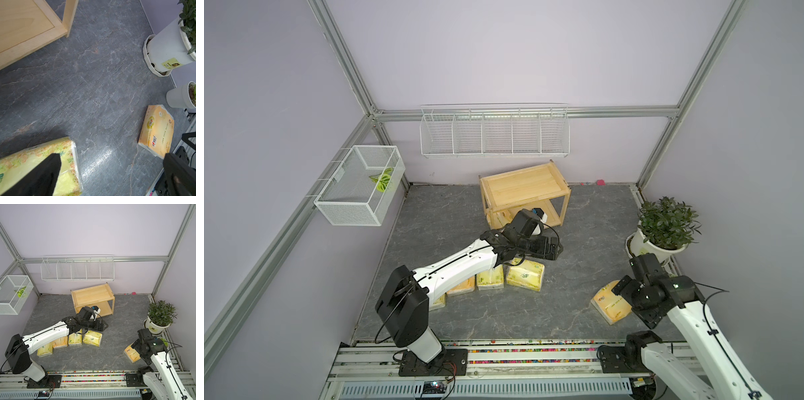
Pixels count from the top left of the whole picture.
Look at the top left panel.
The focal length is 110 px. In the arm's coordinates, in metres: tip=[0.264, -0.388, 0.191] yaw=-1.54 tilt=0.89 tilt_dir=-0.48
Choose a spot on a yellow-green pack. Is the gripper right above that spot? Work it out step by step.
Yellow-green pack: pixel (23, 167)
Going straight down, the gripper lands at: (73, 143)
Error right in the picture ≈ -0.070 m
Error up in the picture ≈ -0.028 m
Picture right, in the arm's axes = (cos(yaw), sin(yaw)) = (cos(-1.54), sin(-1.54)) = (0.031, -1.000)
Picture up, in the arm's axes = (-sin(yaw), cos(yaw)) = (1.000, 0.031)
Move = error right × picture right + error up × picture up = -0.070 × (0.031, -1.000) + (-0.028) × (1.000, 0.031) = (-0.030, 0.069) m
Goal = tip + move = (0.264, -0.388) + (-0.030, 0.069) = (0.234, -0.319) m
Distance to move = √((-0.030)² + 0.069²) = 0.075 m
Lined up (within 0.02 m)? 0.075 ≥ 0.02, so no
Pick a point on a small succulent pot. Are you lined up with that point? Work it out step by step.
Small succulent pot: pixel (189, 96)
Going straight down, the gripper lands at: (73, 143)
Error right in the picture ≈ 0.365 m
Error up in the picture ≈ 0.123 m
Picture right, in the arm's axes = (cos(yaw), sin(yaw)) = (cos(-1.54), sin(-1.54)) = (0.031, -1.000)
Picture up, in the arm's axes = (-sin(yaw), cos(yaw)) = (1.000, 0.031)
Move = error right × picture right + error up × picture up = 0.365 × (0.031, -1.000) + 0.123 × (1.000, 0.031) = (0.134, -0.361) m
Goal = tip + move = (0.264, -0.388) + (0.134, -0.361) = (0.398, -0.749) m
Distance to move = √(0.134² + (-0.361)²) = 0.385 m
Lined up (within 0.02 m)? 0.385 ≥ 0.02, so no
